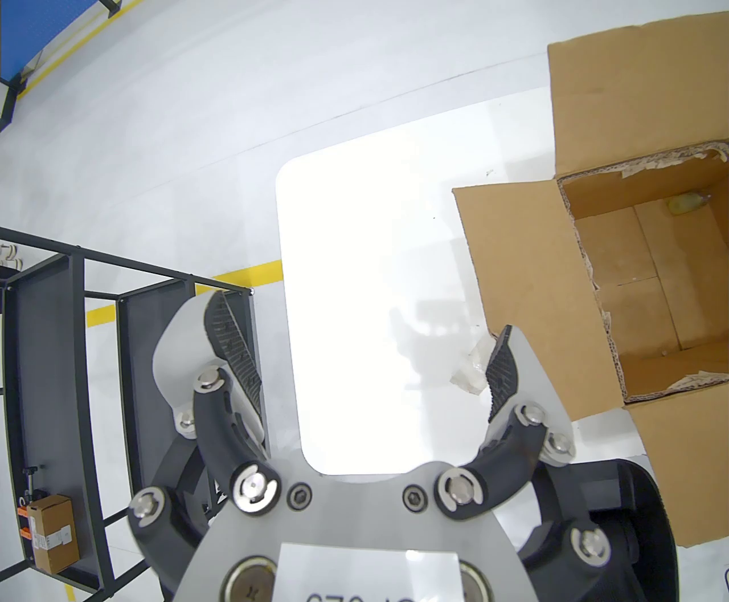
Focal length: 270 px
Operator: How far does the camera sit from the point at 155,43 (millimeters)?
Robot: Somewhere near 1648mm.
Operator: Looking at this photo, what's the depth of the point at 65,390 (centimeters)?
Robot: Depth: 58.4cm.
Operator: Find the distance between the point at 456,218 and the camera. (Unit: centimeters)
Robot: Roughly 44.9cm from the viewpoint.
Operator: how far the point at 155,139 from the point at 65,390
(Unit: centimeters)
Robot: About 158.3cm apart.
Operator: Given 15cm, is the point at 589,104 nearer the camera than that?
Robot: no
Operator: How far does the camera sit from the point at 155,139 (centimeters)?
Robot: The point at 155,139 sits about 152.5cm away.
